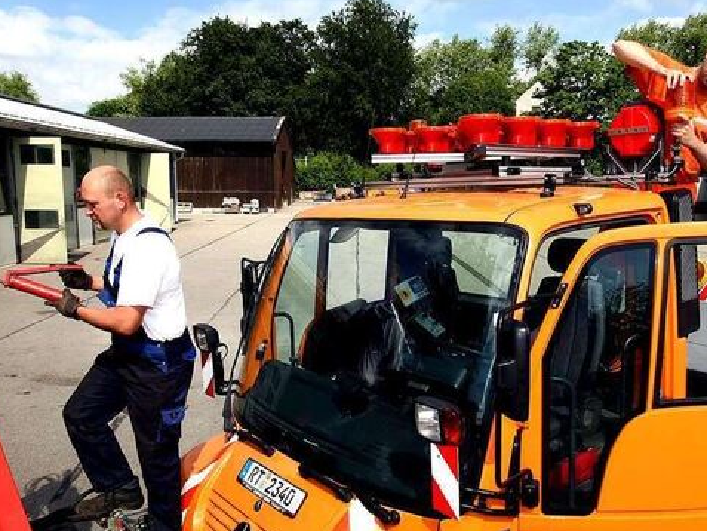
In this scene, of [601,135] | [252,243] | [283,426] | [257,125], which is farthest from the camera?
[257,125]

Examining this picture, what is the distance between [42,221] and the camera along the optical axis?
14.1m

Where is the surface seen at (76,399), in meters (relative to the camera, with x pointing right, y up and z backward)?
(-1.29, -0.63, -3.04)

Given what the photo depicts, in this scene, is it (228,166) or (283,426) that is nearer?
(283,426)

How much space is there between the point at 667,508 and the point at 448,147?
8.25ft

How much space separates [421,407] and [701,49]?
6020 centimetres

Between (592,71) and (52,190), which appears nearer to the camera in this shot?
(52,190)

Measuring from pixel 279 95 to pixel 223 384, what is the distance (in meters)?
55.0

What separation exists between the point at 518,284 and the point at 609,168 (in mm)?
2270

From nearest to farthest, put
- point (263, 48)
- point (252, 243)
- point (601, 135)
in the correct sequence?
point (601, 135) → point (252, 243) → point (263, 48)

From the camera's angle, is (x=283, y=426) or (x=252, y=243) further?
(x=252, y=243)

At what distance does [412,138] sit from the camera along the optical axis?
4.08m

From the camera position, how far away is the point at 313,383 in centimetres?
256

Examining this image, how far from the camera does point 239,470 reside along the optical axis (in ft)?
8.33

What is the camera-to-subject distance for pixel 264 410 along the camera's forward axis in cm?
265

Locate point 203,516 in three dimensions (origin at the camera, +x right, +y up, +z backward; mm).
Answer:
(-597, -1011, -2563)

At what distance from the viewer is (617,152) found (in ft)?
11.9

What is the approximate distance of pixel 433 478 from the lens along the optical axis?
194 centimetres

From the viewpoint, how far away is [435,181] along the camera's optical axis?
3380 mm

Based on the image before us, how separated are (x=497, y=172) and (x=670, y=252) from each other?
3.83 feet

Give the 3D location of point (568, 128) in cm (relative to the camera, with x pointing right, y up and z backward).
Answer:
(141, 90, -398)

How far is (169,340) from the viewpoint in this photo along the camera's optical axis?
291 centimetres

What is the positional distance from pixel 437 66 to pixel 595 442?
7204cm
